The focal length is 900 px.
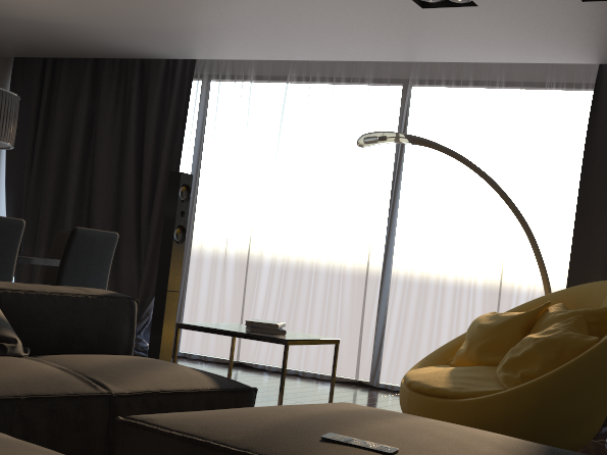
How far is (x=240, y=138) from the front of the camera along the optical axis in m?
7.78

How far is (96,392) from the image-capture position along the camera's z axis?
9.76 ft

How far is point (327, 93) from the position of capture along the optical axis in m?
7.52

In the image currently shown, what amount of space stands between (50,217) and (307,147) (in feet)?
8.20

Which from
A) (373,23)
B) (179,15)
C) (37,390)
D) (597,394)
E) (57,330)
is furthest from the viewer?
(179,15)

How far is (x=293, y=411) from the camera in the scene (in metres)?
2.66

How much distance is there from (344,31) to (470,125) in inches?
57.0

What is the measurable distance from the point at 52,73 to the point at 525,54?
14.9ft

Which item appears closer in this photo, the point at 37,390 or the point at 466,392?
the point at 37,390

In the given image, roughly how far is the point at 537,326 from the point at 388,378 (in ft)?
8.41

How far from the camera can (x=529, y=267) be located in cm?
663

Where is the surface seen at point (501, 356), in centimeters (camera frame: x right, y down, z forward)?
(104, 68, 466)

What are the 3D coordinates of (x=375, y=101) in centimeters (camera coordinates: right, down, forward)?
(59, -102, 730)

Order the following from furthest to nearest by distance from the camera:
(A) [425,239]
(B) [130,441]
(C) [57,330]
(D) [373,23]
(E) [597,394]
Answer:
(A) [425,239]
(D) [373,23]
(E) [597,394]
(C) [57,330]
(B) [130,441]

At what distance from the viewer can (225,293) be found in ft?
25.2

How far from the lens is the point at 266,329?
4.00 m

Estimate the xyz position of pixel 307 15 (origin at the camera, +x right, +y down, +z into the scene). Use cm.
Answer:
(3, -136, 585)

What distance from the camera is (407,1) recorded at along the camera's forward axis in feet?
17.3

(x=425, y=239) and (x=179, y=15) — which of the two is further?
(x=425, y=239)

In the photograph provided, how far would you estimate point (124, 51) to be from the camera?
7.60 meters

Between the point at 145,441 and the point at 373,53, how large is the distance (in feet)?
15.1

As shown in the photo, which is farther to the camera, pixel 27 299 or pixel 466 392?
pixel 466 392

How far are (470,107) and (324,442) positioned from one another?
5.05 meters
